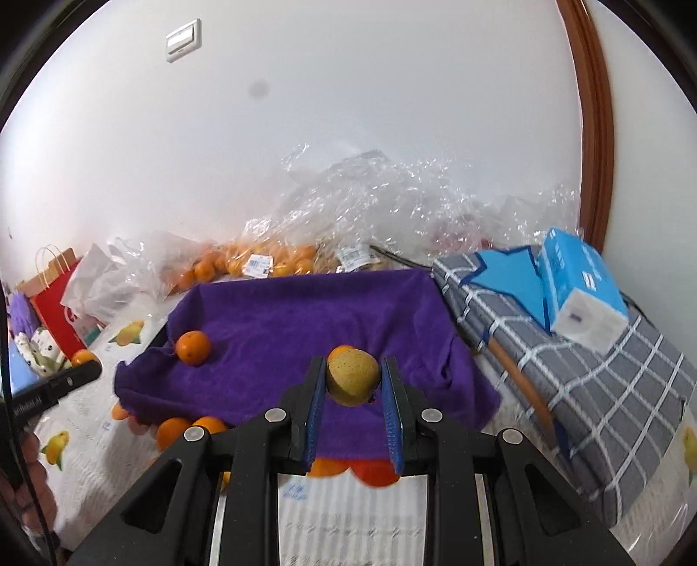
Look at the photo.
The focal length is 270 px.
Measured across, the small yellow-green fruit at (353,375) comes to 2 centimetres.
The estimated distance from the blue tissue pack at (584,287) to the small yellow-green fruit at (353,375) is 23 centimetres.
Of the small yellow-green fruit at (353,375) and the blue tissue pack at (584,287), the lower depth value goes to the small yellow-green fruit.
